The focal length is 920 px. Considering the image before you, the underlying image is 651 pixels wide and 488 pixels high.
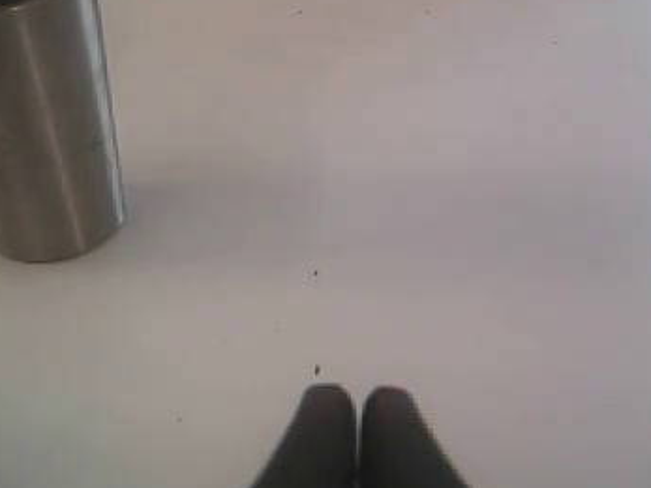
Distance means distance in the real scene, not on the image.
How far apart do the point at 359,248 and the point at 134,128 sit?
17.4 cm

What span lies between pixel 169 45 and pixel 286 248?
0.806ft

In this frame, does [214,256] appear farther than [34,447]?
Yes

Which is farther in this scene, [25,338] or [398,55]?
[398,55]

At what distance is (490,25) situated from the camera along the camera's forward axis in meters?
0.605

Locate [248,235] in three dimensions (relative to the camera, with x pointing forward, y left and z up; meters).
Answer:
(0.428, 0.036, 0.004)

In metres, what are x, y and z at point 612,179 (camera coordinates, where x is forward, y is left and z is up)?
(0.448, -0.140, 0.032)

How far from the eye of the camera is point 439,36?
596 mm

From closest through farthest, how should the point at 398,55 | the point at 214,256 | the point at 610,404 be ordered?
1. the point at 610,404
2. the point at 214,256
3. the point at 398,55

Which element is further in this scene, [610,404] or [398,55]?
[398,55]

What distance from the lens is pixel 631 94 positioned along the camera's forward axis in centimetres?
51.5

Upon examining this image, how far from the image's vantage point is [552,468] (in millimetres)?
309

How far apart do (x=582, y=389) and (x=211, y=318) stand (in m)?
0.150

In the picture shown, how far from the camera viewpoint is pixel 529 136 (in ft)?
1.595

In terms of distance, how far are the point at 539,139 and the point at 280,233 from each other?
15.2cm

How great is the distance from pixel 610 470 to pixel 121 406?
17.5cm

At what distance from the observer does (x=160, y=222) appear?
44.2 cm

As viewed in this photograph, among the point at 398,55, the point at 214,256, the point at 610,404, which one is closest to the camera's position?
the point at 610,404

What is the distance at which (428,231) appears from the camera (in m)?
0.422

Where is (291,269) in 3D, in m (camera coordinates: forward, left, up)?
(0.407, 0.015, -0.011)

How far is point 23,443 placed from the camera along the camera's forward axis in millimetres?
334

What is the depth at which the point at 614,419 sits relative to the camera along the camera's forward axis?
0.325 m
